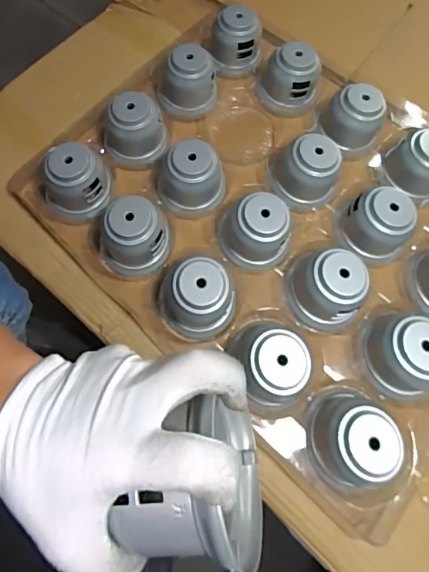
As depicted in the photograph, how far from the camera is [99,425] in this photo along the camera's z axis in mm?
244

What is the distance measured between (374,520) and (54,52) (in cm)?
72.0

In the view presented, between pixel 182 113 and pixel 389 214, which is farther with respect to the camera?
pixel 182 113

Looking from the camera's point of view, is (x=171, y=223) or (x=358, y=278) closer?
(x=358, y=278)

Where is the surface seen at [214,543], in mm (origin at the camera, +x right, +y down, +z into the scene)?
(-2, 110, 255)

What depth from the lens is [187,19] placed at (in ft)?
2.240

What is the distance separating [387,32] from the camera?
2.357ft

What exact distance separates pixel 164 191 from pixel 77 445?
0.380 metres

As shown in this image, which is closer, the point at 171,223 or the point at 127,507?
the point at 127,507

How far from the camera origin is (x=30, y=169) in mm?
574

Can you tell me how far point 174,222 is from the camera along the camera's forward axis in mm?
577

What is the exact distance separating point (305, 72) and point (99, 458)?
52.1 cm

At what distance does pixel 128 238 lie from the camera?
19.36 inches

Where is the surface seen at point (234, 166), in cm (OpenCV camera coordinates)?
(2.6, -17.5, 60.1)

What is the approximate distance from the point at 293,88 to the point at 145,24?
0.936 feet

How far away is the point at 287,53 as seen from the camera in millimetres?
552

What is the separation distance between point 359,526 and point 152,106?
496mm

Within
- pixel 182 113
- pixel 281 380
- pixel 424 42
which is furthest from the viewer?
pixel 424 42

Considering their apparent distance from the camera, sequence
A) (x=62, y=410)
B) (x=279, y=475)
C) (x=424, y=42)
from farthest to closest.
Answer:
(x=424, y=42)
(x=279, y=475)
(x=62, y=410)

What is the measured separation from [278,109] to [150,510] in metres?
0.519

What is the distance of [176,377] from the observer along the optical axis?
0.824 ft

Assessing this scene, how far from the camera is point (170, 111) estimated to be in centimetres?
60.6

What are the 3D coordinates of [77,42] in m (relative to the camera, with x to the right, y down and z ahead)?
(-0.228, -0.403, 0.643)
